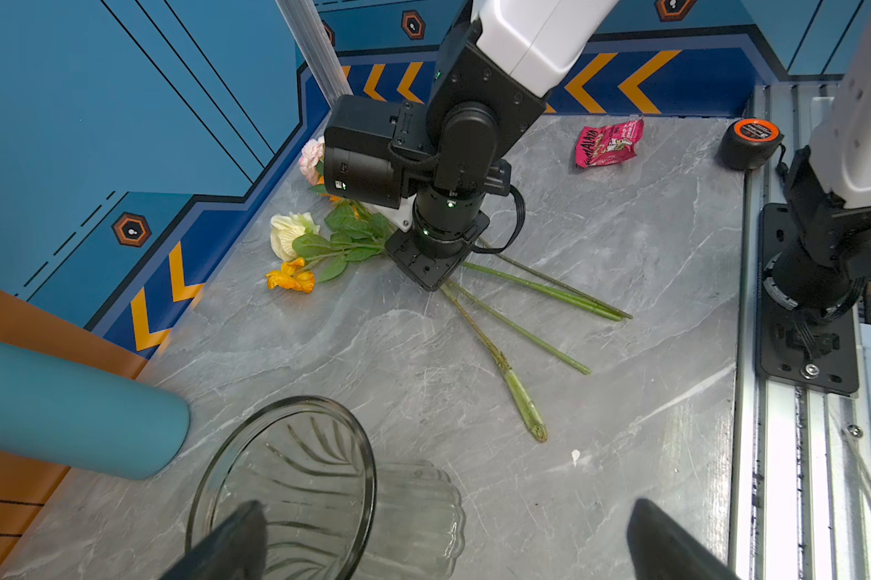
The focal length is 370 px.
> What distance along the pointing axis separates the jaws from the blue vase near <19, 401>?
0.200 meters
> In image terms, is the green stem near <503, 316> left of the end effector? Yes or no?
No
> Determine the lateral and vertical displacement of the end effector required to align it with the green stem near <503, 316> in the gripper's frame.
0.071 meters to the right, 0.118 meters down
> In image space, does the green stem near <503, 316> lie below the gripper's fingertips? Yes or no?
No
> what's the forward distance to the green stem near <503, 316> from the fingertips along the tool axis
0.328 meters
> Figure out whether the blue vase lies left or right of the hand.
Left
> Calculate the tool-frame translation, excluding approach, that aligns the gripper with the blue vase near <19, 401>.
0.370 meters to the left, 0.127 meters down
